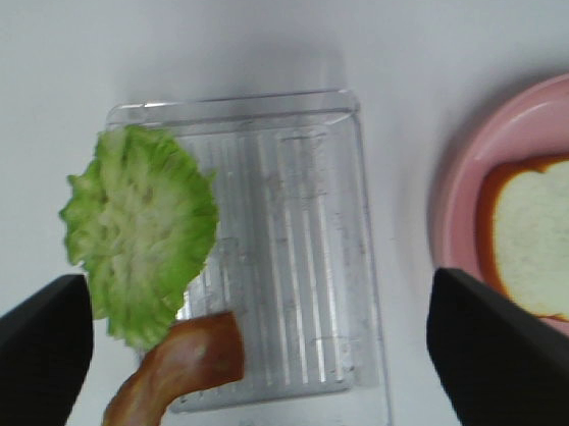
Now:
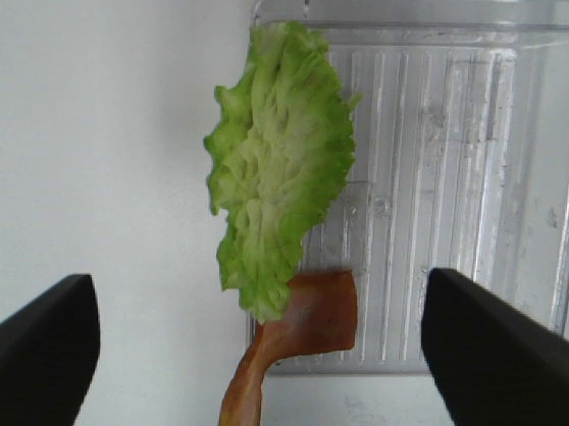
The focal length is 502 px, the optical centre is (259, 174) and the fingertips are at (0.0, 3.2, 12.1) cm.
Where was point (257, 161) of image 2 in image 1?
[120, 226]
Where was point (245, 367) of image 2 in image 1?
[127, 387]
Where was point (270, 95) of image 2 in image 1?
[125, 177]
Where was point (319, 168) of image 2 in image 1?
[189, 230]
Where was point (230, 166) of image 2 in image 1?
[89, 230]
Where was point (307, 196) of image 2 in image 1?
[183, 253]
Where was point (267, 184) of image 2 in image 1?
[137, 245]
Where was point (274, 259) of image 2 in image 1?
[153, 304]
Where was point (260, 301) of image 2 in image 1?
[133, 335]
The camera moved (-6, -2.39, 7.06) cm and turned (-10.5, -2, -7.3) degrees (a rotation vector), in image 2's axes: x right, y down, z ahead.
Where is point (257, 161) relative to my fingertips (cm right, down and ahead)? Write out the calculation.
Match in image 1: (120, 226)
Lens distortion: small
With the camera's turn undone = (120, 226) rotated by (10.5, 2, 7.3) degrees = (139, 117)
Disparity in x = 139 - 257 = -118 px
Pixels from centre = 139 - 259 = -120 px
Depth = (focal length * move right - pixels from centre * move ahead) / disparity = (502 * (-6) - (-120) * 7.06) / (-118) = (-3012 - (-847.2)) / (-118) = -2164.8 / (-118) = 18.3 cm
Right of the camera = (x - centre x) * depth / focal length = (257 - 259) * 18.3 / 502 = -0.1 cm
Down from the camera = (y - centre y) * depth / focal length = (161 - 174) * 18.3 / 502 = -0.5 cm
From the fingertips = (right, down, depth) - fingertips = (-0.1, -0.5, 18.3) - (0.0, 3.2, 12.1) = (-0.1, -3.7, 6.2) cm
Between the fingers? no
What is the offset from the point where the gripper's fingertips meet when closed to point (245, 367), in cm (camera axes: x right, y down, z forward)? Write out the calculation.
Match in image 1: (127, 387)
Lens distortion: small
With the camera's turn undone = (127, 387) rotated by (10.5, 2, 7.3) degrees = (134, 268)
Disparity in x = 134 - 245 = -111 px
Pixels from centre = 134 - 259 = -125 px
Depth = (focal length * move right - pixels from centre * move ahead) / disparity = (502 * (-6) - (-125) * 7.06) / (-111) = (-3012 - (-882.5)) / (-111) = -2129.5 / (-111) = 19.2 cm
Right of the camera = (x - centre x) * depth / focal length = (245 - 259) * 19.2 / 502 = -0.5 cm
Down from the camera = (y - centre y) * depth / focal length = (367 - 174) * 19.2 / 502 = 7.4 cm
From the fingertips = (right, down, depth) - fingertips = (-0.5, 7.4, 19.2) - (0.0, 3.2, 12.1) = (-0.5, 4.2, 7.1) cm
Between the fingers? no
